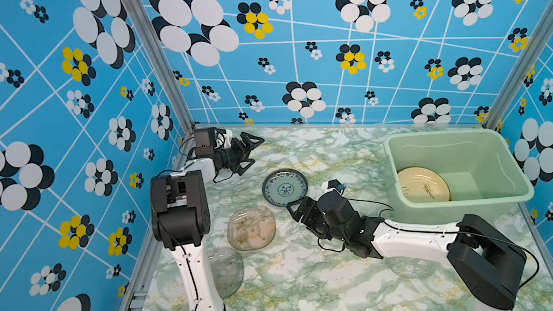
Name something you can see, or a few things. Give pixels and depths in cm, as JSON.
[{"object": "beige bamboo print plate", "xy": [418, 184], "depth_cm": 101.3}]
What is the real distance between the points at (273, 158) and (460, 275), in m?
0.77
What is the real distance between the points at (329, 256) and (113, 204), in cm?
60.0
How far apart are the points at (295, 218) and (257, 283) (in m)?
0.24
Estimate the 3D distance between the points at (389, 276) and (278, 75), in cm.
73.7
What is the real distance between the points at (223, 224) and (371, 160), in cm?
54.0
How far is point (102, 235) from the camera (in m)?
0.79
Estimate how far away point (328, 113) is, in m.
1.24
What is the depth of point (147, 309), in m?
0.82
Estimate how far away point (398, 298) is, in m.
0.83
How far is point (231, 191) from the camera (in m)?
1.04
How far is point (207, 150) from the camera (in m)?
0.86
